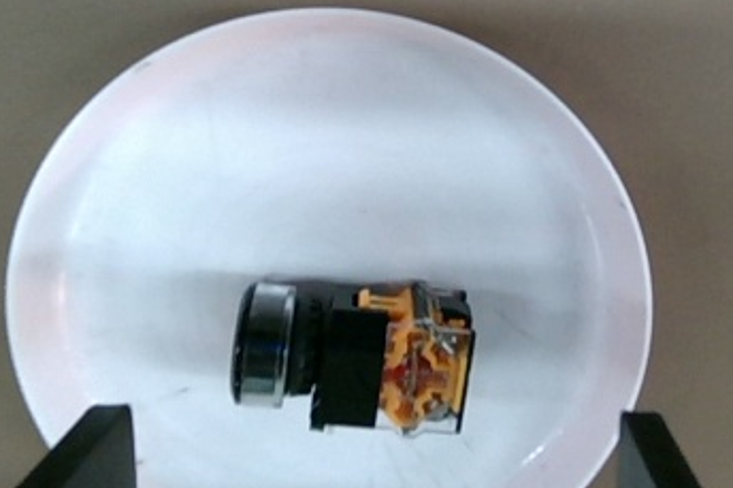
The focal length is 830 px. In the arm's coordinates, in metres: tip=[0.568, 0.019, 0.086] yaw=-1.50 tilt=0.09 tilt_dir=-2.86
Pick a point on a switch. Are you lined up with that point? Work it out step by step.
Switch: at (356, 356)
Going straight down, the gripper lands at: (393, 266)
Gap right in the image ≈ -0.009 m
Gap up in the image ≈ -0.015 m
Image right, in the arm's axes = (cos(yaw), sin(yaw)) = (cos(-1.50), sin(-1.50)) = (0.071, -0.997)
Image up, in the arm's axes = (-sin(yaw), cos(yaw)) = (0.997, 0.071)
Move = gap right × image right + gap up × image up = -0.009 × (0.071, -0.997) + (-0.015) × (0.997, 0.071) = (-0.016, 0.008) m
Goal = tip + move = (0.568, 0.019) + (-0.016, 0.008) = (0.552, 0.027) m
Length of the move = √((-0.016)² + 0.008²) = 0.018 m
Lined up (within 0.02 m)? 0.018 < 0.02, so yes
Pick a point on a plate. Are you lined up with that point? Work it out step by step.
Plate: at (327, 150)
Going straight down, the gripper lands at: (393, 266)
Gap right in the image ≈ -0.018 m
Gap up in the image ≈ 0.036 m
Image right, in the arm's axes = (cos(yaw), sin(yaw)) = (cos(-1.50), sin(-1.50)) = (0.071, -0.997)
Image up, in the arm's axes = (-sin(yaw), cos(yaw)) = (0.997, 0.071)
Move = gap right × image right + gap up × image up = -0.018 × (0.071, -0.997) + 0.036 × (0.997, 0.071) = (0.035, 0.021) m
Goal = tip + move = (0.568, 0.019) + (0.035, 0.021) = (0.603, 0.040) m
Length of the move = √(0.035² + 0.021²) = 0.041 m
Lined up (within 0.02 m)? 0.041 ≥ 0.02, so no
